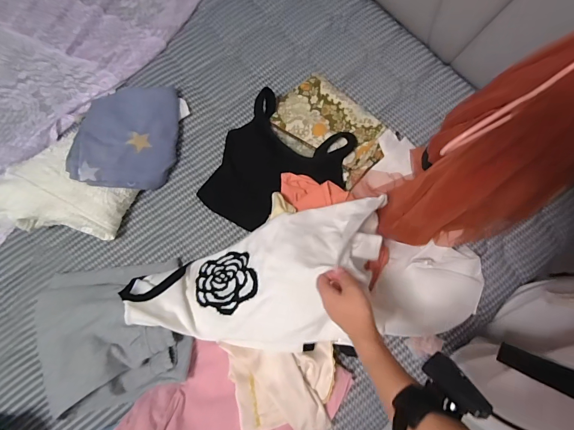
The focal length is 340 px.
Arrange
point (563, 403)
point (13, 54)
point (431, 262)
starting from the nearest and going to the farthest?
point (563, 403), point (431, 262), point (13, 54)

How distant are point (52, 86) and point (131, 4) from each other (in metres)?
0.292

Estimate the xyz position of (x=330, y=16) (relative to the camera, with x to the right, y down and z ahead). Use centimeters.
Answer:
(11.0, -50.6, 86.8)

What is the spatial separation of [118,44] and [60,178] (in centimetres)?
38.2

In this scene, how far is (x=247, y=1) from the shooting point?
87.8 centimetres

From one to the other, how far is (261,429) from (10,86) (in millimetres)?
966

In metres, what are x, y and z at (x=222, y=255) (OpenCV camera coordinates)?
(-0.135, 0.085, 0.713)

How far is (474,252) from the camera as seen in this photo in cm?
69.1

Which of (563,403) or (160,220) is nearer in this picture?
(563,403)

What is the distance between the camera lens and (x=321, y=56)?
846mm

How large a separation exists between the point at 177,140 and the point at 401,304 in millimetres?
604

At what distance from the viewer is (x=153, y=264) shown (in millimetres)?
737

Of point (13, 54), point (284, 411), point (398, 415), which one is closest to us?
point (398, 415)

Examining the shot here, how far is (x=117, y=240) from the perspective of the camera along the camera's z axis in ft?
2.484

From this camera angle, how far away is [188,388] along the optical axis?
2.168ft

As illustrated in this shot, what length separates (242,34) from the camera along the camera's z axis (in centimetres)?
85.9

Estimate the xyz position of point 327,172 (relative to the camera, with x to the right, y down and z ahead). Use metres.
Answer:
(0.091, -0.094, 0.757)

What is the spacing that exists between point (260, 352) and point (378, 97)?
2.071 feet

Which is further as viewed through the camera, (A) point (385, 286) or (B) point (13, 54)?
(B) point (13, 54)

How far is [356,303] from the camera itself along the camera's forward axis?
473mm

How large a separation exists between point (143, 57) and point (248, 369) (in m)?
0.756

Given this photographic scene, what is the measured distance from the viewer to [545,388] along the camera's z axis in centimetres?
44.9

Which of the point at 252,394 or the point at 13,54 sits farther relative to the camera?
the point at 13,54
